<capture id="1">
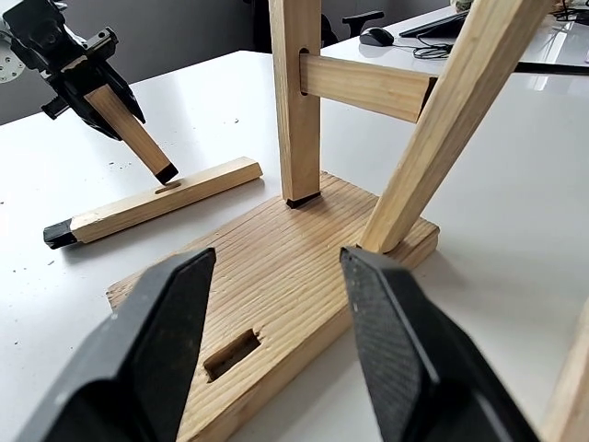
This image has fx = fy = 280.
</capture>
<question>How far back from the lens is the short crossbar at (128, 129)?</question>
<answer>281 millimetres</answer>
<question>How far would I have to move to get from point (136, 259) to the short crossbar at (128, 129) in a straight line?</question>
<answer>131 millimetres</answer>
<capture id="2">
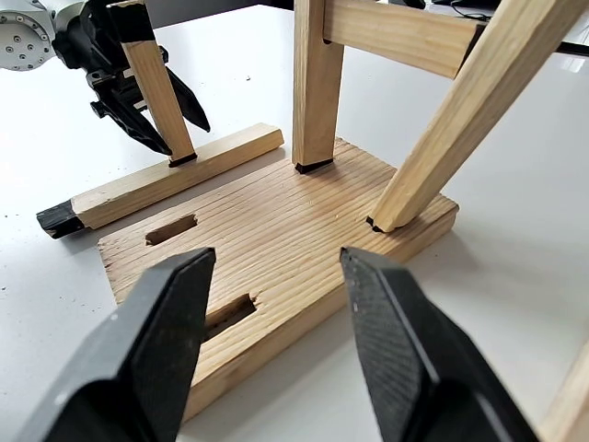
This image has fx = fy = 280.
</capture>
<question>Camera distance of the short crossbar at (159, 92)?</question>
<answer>228 millimetres</answer>
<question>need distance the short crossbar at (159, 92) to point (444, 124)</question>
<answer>212 millimetres</answer>
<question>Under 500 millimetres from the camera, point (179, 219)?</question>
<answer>Yep</answer>
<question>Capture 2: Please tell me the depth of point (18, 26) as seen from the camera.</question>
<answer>238 millimetres</answer>
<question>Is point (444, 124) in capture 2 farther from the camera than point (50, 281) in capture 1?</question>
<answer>Nope</answer>
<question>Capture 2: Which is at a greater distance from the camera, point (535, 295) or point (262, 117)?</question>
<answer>Point (262, 117)</answer>
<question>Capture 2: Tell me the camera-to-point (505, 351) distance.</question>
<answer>159 millimetres</answer>
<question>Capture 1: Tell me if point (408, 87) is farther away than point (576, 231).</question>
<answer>Nope</answer>
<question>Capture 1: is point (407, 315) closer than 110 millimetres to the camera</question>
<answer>Yep</answer>
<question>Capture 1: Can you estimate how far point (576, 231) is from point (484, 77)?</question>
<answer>203 millimetres</answer>
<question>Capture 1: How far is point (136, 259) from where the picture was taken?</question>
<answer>265 millimetres</answer>
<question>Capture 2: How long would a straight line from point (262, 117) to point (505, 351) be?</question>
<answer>331 millimetres</answer>
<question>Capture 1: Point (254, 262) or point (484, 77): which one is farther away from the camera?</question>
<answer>Point (254, 262)</answer>
